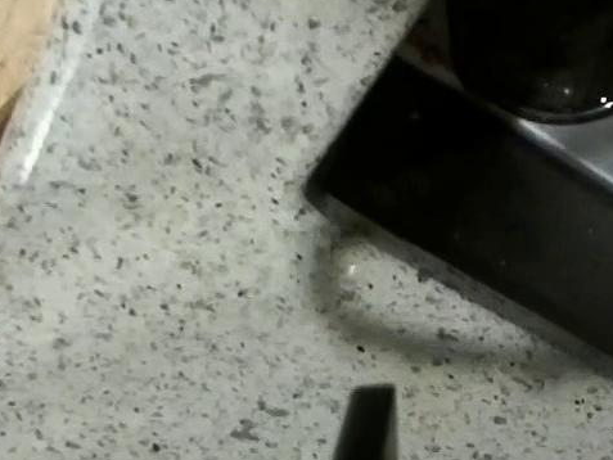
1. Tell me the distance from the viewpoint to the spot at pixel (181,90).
32.1 centimetres
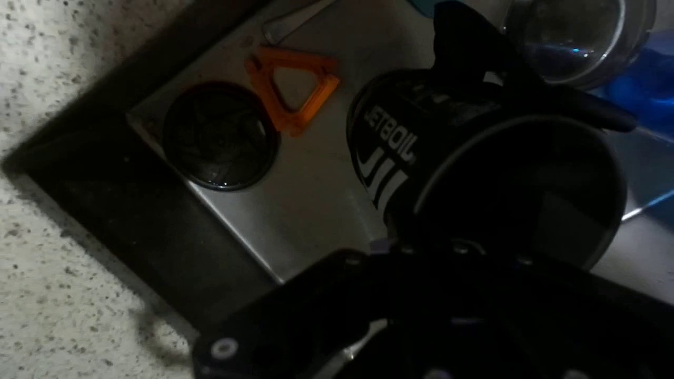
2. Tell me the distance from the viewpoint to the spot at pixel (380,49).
36.0 centimetres
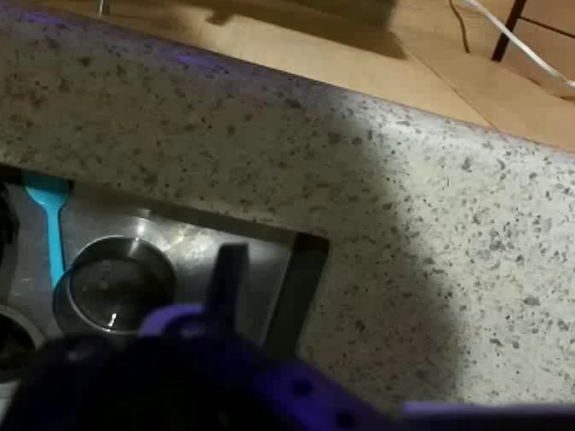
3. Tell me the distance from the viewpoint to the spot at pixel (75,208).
56.9 centimetres
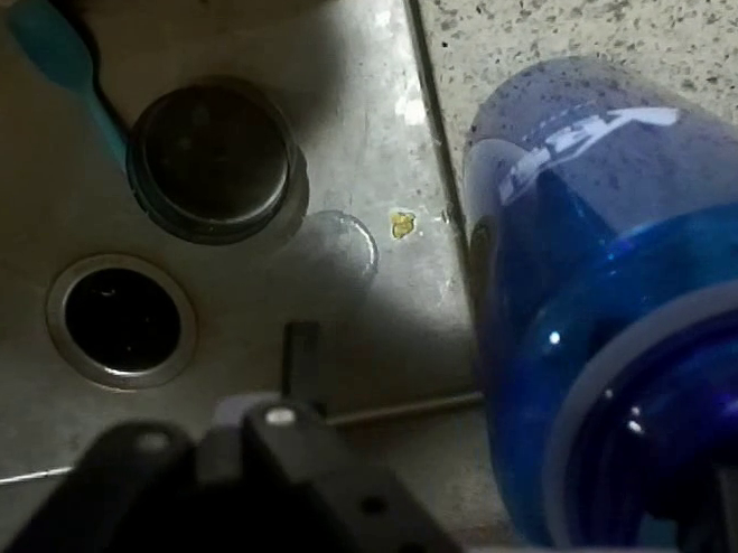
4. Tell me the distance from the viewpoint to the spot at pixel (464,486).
54.9 centimetres
